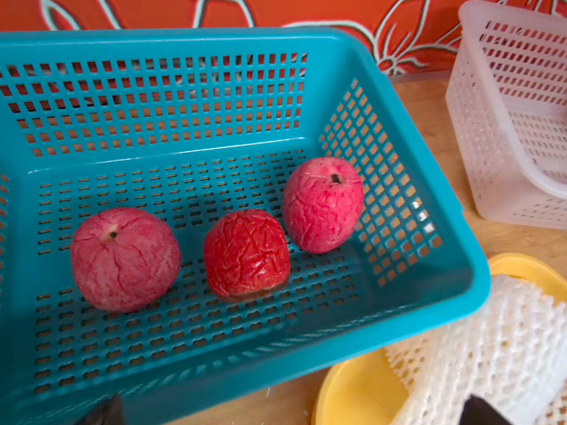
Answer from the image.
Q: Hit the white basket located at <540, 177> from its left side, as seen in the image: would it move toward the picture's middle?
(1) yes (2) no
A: (2) no
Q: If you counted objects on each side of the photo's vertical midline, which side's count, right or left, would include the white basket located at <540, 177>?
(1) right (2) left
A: (1) right
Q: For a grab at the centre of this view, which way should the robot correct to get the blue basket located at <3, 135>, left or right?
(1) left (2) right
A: (1) left
